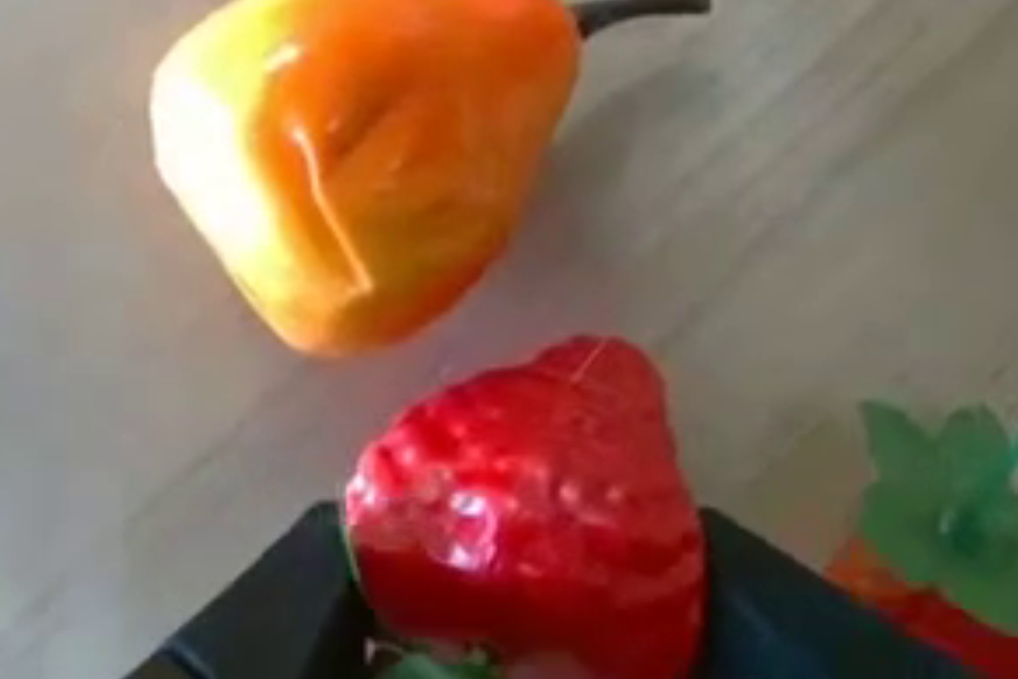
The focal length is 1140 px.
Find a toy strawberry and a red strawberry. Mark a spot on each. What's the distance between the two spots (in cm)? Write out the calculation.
Toy strawberry: pixel (974, 558), depth ≈ 10.6 cm
Red strawberry: pixel (522, 512), depth ≈ 8.8 cm
Gap across the image ≈ 4.5 cm
Depth gap = 10.6 - 8.8 = 1.8 cm
Total distance = √(gap across the image² + depth gap²) = √(4.5² + 1.8²) = 4.8 cm
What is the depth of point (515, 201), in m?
0.09
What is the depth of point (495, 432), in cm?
9.1
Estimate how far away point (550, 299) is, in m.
0.11
